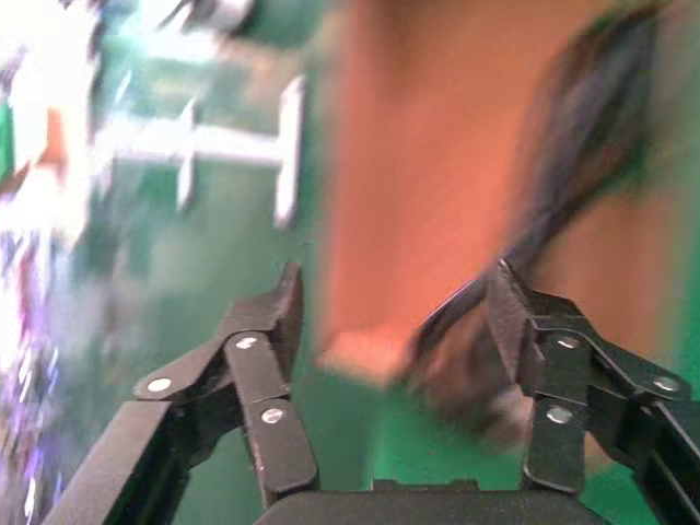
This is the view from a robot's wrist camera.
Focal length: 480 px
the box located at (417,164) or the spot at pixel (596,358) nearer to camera spot at pixel (596,358)
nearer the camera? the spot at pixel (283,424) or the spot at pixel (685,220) spot at pixel (283,424)
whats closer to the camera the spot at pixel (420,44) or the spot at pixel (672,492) spot at pixel (672,492)
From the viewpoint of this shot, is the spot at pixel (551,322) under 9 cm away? Nope.
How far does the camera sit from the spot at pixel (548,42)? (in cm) 21.6
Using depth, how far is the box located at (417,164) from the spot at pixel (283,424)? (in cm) 21.1
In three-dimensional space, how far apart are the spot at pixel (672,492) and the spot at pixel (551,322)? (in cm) 4.6
